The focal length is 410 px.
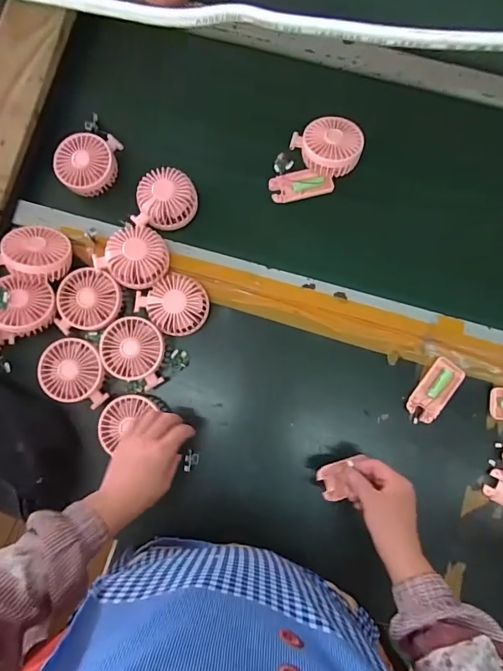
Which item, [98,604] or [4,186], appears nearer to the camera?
[98,604]

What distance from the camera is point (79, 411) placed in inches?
23.51

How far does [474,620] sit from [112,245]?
594 millimetres

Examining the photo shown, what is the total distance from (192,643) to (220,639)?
0.057 feet

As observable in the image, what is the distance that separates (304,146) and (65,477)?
1.912 feet

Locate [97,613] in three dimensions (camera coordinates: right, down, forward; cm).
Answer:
(-9.8, 17.6, 26.1)

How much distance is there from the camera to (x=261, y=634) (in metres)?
0.251

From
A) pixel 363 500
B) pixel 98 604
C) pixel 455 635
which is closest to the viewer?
pixel 98 604

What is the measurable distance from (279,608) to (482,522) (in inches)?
17.22

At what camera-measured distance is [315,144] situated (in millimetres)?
611

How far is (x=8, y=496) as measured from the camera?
0.509m

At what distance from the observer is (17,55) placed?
2.101 feet

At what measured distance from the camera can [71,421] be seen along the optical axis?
0.585 metres

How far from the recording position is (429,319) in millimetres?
608

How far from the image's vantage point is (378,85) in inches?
26.02

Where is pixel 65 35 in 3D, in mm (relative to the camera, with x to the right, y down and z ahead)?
(-297, -480, 658)

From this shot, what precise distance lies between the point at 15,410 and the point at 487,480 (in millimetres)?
670

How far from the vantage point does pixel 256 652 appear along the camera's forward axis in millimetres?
235

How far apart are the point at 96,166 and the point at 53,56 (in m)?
0.204

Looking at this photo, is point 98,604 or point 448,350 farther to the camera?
point 448,350

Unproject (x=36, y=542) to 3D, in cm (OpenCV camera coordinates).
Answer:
(-19.9, 19.1, 38.1)

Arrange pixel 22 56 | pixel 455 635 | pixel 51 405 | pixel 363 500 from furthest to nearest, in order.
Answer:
pixel 22 56 > pixel 51 405 > pixel 363 500 > pixel 455 635

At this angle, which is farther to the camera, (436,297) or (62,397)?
(436,297)
